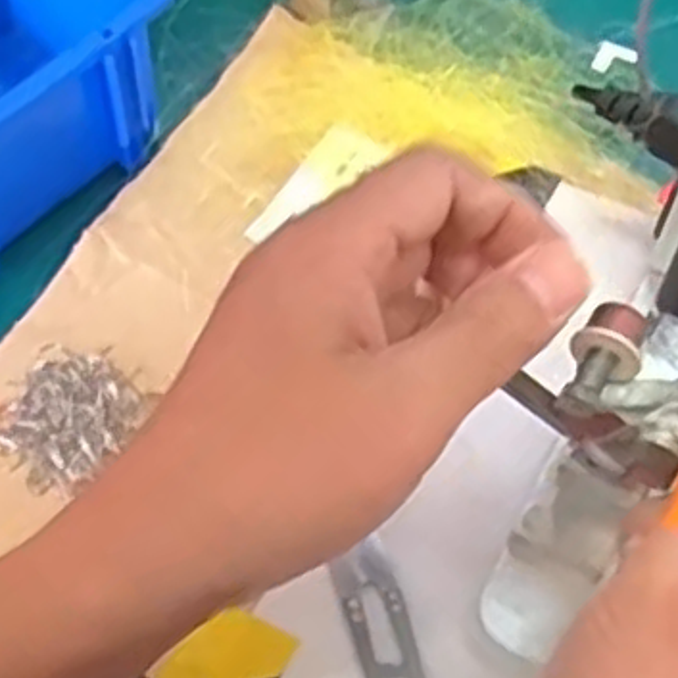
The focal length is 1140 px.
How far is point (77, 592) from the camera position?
0.854 ft

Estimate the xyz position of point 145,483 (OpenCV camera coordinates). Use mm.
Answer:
(-46, 34, 265)

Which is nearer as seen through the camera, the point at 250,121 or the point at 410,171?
the point at 410,171

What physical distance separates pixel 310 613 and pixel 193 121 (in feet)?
0.83

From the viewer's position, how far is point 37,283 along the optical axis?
0.49m

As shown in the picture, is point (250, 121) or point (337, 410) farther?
point (250, 121)

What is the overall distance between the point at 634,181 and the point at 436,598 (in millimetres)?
220

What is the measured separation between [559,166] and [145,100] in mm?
190

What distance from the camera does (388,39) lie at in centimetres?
57.1

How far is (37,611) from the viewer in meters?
0.26

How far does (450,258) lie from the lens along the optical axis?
1.103 ft

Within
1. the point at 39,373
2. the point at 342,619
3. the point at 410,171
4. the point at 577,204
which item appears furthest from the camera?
the point at 577,204

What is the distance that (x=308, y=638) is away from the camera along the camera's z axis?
40.5 cm

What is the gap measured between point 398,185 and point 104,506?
0.11m

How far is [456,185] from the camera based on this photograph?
0.31 metres

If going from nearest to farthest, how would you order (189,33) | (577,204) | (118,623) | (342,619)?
(118,623) → (342,619) → (577,204) → (189,33)

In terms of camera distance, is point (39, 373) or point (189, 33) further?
point (189, 33)

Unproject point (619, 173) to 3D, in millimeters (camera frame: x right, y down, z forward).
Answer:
(127, -74, 529)

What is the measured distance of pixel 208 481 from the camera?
26.4cm

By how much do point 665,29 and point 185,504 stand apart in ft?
1.33

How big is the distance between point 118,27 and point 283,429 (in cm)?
26.9

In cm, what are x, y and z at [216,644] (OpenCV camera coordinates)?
(-4.4, 11.0, 40.3)

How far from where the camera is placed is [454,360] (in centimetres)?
28.1
